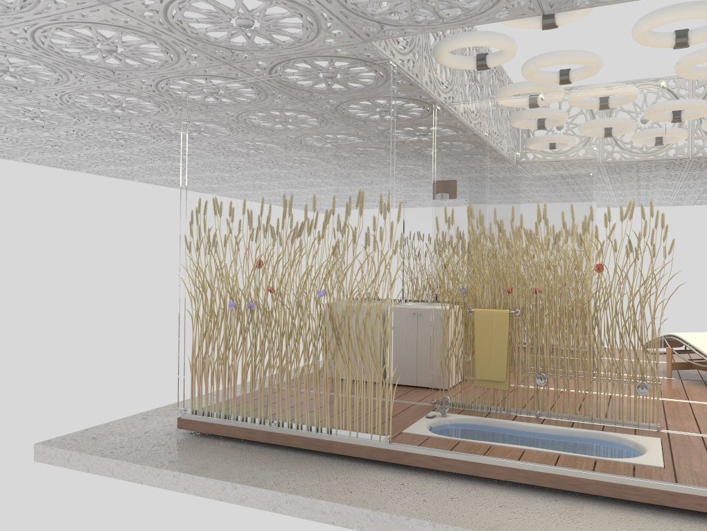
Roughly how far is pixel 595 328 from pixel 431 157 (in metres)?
2.70

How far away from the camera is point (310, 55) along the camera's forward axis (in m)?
4.65

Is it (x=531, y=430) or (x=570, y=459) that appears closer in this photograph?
(x=570, y=459)

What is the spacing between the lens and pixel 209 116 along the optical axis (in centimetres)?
479

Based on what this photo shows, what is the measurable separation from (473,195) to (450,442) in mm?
2064

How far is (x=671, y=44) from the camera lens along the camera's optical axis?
16.2ft

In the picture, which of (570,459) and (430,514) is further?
(570,459)

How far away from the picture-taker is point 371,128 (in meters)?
4.21

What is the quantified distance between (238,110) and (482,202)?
6.93 feet

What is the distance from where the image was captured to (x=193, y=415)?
191 inches

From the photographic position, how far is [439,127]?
530 cm

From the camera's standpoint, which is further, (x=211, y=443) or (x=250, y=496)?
(x=211, y=443)

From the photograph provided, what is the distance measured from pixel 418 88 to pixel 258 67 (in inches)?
57.1

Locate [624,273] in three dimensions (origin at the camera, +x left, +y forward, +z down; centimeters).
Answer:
(-206, 468, 6)

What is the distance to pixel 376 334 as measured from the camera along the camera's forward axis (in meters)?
4.19

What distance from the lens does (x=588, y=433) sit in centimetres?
455

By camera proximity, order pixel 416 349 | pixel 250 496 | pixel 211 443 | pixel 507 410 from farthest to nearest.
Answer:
pixel 416 349 > pixel 507 410 > pixel 211 443 > pixel 250 496

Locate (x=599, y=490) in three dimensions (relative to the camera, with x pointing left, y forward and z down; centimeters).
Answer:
(-144, 360, 132)

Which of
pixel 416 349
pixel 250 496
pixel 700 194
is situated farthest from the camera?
pixel 700 194

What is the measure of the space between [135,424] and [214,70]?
304cm

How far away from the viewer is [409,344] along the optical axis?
6.13m

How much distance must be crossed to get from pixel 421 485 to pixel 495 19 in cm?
299

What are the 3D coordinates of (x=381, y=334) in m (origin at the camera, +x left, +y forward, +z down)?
(-0.19, 4.17, 0.47)
